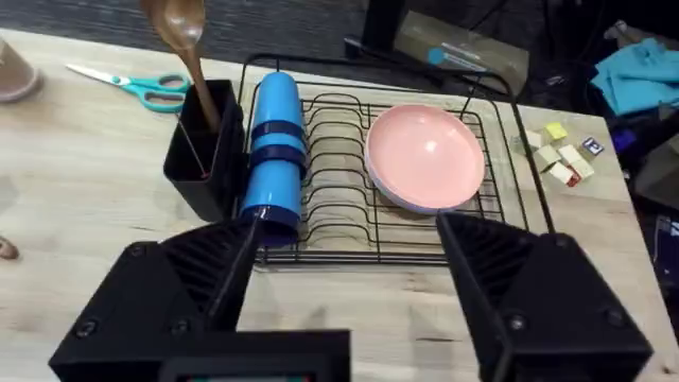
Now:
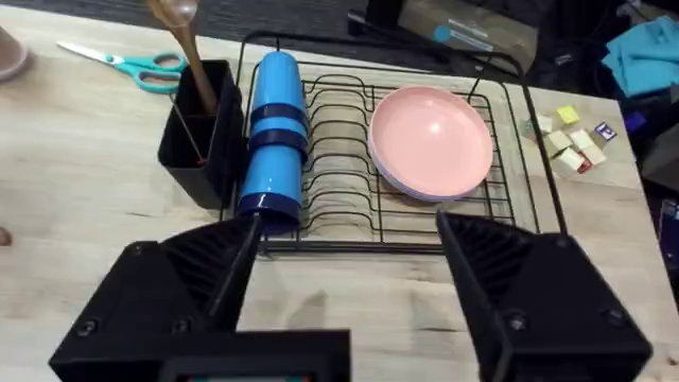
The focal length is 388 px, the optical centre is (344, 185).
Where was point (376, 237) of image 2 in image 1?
[373, 249]
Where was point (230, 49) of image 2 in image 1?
[232, 70]
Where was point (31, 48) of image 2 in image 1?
[41, 70]
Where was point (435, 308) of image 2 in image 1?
[434, 318]
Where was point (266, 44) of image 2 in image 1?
[267, 65]
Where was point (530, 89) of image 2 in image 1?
[519, 107]
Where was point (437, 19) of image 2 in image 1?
[431, 43]
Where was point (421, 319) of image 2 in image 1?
[420, 330]
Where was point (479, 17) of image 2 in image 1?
[471, 41]
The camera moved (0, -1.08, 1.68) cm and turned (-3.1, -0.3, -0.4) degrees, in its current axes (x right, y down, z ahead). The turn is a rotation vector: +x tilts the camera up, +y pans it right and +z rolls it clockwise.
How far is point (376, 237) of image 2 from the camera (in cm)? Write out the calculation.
In image 1: (373, 249)
Lens distortion: small
Corrected for the turn = (373, 249) rotated by (3.1, 0.3, 0.4) degrees = (374, 228)
Shift in y = 228 - 237 = -9 px, too small to triangulate
Depth by eye: about 52.8 cm
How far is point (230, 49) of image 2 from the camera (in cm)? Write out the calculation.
In image 1: (232, 70)
Lens distortion: small
Corrected for the turn = (232, 70) rotated by (3.1, 0.3, 0.4) degrees = (233, 46)
Shift in x = 233 - 230 = 3 px, too small to triangulate
Depth by eye: about 63.8 cm
